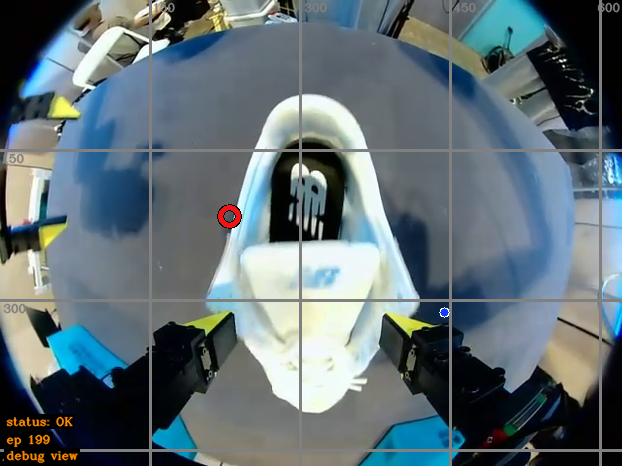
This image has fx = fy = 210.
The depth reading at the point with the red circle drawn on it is 21 cm.
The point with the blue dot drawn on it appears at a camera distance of 21 cm.
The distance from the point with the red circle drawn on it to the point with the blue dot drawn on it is 28 cm.
